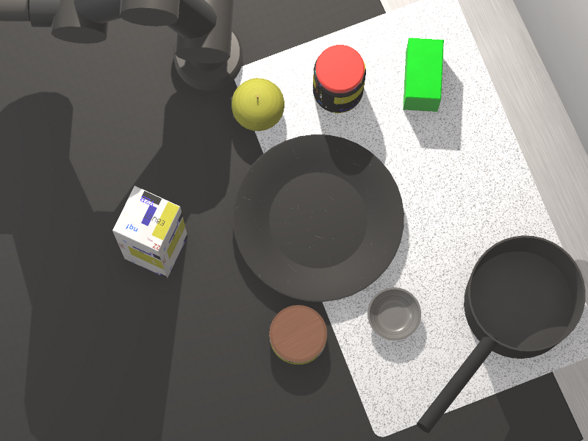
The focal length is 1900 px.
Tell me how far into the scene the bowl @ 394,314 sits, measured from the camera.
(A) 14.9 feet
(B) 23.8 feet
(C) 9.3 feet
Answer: C
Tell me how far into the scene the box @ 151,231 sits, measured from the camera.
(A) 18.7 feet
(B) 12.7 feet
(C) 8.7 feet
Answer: C
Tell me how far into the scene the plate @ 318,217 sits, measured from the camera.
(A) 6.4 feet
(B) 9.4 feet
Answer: B
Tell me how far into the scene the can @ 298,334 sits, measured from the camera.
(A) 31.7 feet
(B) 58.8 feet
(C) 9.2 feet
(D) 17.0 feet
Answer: C
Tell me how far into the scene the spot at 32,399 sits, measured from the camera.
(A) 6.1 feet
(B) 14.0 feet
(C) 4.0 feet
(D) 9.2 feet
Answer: D
